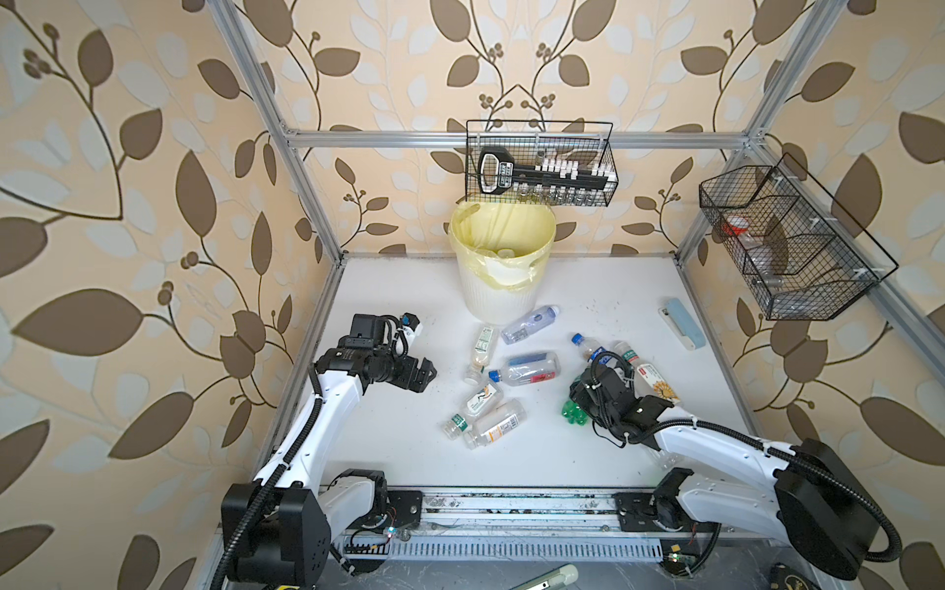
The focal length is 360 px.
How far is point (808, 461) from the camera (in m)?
0.449
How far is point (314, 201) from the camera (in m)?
1.080
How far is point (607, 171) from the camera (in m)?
0.833
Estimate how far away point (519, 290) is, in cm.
88.5
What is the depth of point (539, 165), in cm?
83.3
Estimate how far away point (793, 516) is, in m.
0.422
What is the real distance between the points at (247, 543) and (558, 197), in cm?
83.3
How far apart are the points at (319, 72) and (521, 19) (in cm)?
46.9
